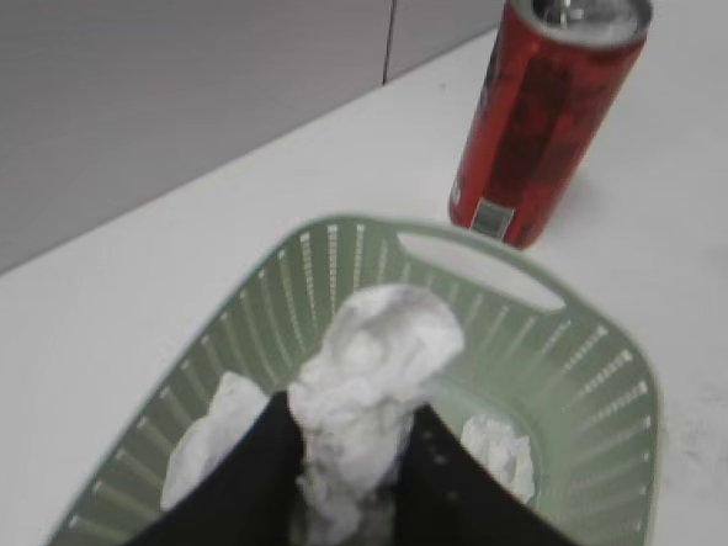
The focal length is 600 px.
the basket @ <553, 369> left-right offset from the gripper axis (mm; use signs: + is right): 95
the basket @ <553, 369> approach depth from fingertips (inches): 5.4
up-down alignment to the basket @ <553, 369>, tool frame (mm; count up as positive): -64
